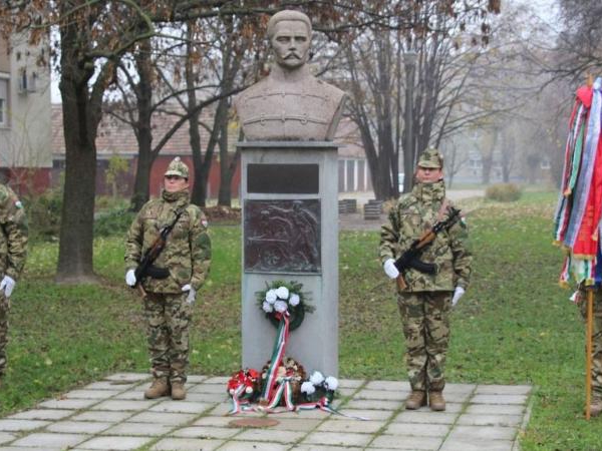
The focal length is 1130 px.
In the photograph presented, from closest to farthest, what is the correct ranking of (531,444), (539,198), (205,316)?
(531,444)
(205,316)
(539,198)

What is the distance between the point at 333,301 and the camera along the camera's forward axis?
9.02 meters

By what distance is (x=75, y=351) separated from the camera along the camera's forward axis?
37.8ft

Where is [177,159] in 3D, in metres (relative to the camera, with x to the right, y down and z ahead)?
(-0.98, -0.52, 8.90)

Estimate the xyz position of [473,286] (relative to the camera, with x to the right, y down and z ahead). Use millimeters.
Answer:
(2644, 933, 17336)

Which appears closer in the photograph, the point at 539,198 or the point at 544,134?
the point at 544,134

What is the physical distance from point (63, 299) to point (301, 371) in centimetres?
776

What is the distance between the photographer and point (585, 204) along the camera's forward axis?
316 inches

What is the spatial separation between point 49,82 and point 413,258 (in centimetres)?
2960

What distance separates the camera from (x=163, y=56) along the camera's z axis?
19.8 meters

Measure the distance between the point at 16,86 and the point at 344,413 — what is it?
31657 millimetres

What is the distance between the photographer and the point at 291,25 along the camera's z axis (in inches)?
352

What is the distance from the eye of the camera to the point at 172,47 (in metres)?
19.1

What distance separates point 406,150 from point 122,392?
2656 cm

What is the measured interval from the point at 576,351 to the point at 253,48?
29.7ft

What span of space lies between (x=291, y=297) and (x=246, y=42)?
9.39 m

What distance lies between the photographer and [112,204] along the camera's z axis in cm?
3882

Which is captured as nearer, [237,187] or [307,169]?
[307,169]

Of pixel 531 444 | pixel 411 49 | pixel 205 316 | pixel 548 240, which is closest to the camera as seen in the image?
pixel 531 444

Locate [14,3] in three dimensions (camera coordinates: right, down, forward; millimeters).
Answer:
(-4015, -3115, 15792)

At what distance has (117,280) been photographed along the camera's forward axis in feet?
59.6

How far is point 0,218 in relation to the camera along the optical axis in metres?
9.20
